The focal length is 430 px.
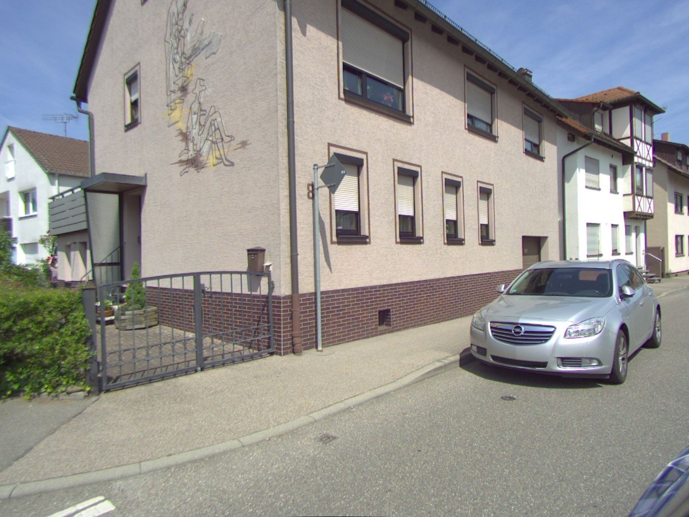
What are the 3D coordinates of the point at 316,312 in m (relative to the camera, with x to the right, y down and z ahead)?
(-0.44, 0.80, 6.67)

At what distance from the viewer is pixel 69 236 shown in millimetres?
13433

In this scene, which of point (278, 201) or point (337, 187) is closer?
point (278, 201)

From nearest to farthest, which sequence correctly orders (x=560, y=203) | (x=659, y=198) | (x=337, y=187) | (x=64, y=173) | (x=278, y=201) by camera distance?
(x=278, y=201) < (x=337, y=187) < (x=560, y=203) < (x=64, y=173) < (x=659, y=198)

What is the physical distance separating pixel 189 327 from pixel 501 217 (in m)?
8.55

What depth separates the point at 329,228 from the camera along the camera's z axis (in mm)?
6950

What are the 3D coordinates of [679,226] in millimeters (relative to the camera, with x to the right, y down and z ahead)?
(21776, -2005, 28102)

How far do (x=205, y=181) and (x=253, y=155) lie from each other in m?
1.51

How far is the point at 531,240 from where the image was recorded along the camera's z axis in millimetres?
14464

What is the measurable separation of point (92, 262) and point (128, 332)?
106 inches

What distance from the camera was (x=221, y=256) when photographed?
7285mm

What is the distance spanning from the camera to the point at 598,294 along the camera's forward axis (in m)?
5.88

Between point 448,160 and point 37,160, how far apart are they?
2042 cm

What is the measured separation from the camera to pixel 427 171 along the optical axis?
9.15m

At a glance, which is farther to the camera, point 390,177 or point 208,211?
point 390,177

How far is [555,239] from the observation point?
1516 centimetres

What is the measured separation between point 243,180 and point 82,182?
200 inches

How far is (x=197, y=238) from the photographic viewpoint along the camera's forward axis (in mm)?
7860

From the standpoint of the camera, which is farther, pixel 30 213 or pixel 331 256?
pixel 30 213

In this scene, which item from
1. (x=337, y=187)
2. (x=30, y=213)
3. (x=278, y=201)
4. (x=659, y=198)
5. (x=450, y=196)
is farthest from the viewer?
(x=659, y=198)

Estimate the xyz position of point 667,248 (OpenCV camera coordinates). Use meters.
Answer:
(20.16, -0.61, 27.00)

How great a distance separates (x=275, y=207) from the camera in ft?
20.7

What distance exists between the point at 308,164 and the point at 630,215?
21134 millimetres
